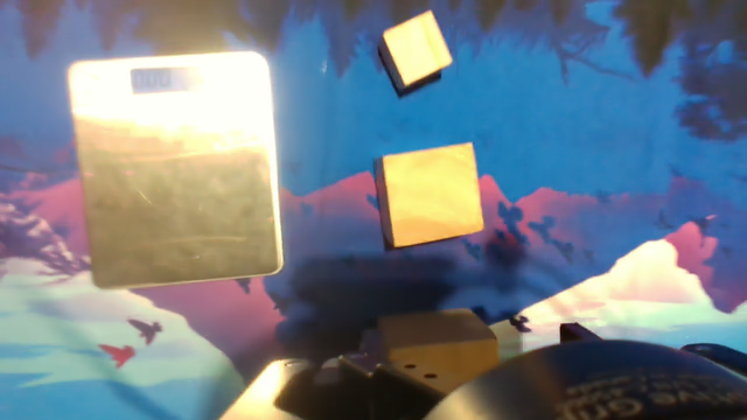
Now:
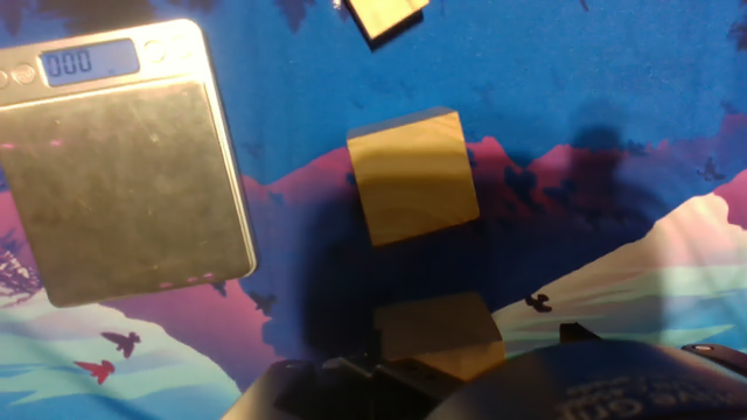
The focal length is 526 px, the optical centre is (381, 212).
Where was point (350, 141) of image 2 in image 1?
[385, 158]
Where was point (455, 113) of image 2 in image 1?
[470, 144]
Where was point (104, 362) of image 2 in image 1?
[126, 347]
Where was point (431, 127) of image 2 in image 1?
[450, 153]
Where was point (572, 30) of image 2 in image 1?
[556, 98]
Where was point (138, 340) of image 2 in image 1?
[160, 329]
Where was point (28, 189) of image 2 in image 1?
[96, 178]
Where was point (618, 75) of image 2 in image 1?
[590, 136]
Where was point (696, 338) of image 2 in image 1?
hidden
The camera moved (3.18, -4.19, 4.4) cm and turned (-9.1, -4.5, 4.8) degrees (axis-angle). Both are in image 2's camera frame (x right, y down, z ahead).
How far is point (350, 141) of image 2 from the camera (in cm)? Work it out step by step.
In image 1: (385, 158)
Lens distortion: small
Without the rotation = (385, 158) rotated by (9.1, 4.5, -4.8) degrees = (419, 69)
Parallax in y = 69 - 141 = -72 px
Pixels from centre = 69 - 212 = -143 px
Depth = (focal length * move down - pixels from centre * move ahead) / parallax = (526 * (-4.19) - (-143) * 4.4) / (-72) = (-2203.94 - (-629.2)) / (-72) = -1574.74 / (-72) = 21.9 cm
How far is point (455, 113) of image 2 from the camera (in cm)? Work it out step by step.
In image 1: (470, 144)
Lens distortion: small
Without the rotation = (470, 144) rotated by (9.1, 4.5, -4.8) degrees = (507, 45)
Parallax in y = 45 - 113 = -68 px
Pixels from centre = 45 - 212 = -167 px
Depth = (focal length * move down - pixels from centre * move ahead) / parallax = (526 * (-4.19) - (-167) * 4.4) / (-68) = (-2203.94 - (-734.8)) / (-68) = -1469.14 / (-68) = 21.6 cm
